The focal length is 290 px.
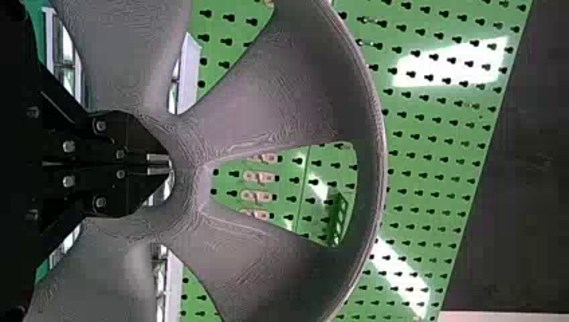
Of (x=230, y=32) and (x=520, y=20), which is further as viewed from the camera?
(x=520, y=20)

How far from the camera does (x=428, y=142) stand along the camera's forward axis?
2.489 feet

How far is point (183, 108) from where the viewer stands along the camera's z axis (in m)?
0.536

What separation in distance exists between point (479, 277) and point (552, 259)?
0.271 metres

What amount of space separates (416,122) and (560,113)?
506mm

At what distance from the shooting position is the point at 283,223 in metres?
0.752

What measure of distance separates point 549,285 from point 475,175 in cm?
62.6

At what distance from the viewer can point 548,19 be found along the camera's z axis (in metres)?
0.790

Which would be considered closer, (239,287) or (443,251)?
(239,287)

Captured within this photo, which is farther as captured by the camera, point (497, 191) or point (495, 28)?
point (497, 191)

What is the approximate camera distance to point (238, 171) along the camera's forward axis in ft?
2.318

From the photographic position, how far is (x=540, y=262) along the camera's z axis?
39.31 inches

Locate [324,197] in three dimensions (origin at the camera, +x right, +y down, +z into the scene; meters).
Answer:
(0.105, 0.091, 0.753)

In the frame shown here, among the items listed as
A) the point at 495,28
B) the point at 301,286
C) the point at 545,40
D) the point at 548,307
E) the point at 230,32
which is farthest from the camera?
the point at 548,307

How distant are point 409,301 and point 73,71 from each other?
1004mm

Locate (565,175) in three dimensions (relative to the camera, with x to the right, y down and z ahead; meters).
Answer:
(0.902, 0.039, 0.920)

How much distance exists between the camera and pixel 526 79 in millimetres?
823

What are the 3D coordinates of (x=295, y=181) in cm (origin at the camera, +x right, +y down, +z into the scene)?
(3.1, 4.8, 73.9)

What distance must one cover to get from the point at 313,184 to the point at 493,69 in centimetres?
54.9

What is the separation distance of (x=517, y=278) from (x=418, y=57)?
0.877 metres

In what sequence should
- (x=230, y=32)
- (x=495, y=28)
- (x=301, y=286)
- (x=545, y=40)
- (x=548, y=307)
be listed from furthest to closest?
(x=548, y=307) → (x=545, y=40) → (x=495, y=28) → (x=230, y=32) → (x=301, y=286)

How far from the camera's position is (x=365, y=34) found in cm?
67.4

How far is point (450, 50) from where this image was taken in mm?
711
